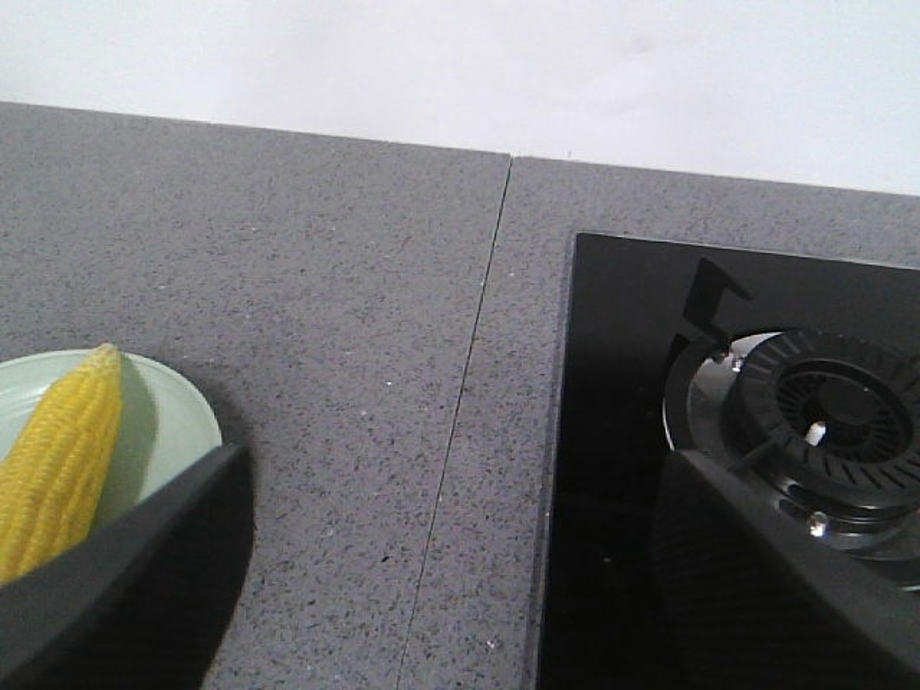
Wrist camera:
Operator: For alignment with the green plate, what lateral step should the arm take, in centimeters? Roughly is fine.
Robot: 16 cm to the left
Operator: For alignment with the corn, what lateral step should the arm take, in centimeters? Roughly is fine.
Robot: 19 cm to the left
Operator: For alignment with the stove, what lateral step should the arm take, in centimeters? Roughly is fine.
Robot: 4 cm to the right
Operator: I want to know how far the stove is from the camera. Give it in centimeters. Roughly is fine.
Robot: Approximately 9 cm
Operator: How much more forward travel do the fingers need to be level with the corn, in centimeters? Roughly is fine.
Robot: Approximately 19 cm
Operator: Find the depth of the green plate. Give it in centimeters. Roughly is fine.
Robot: Approximately 40 cm
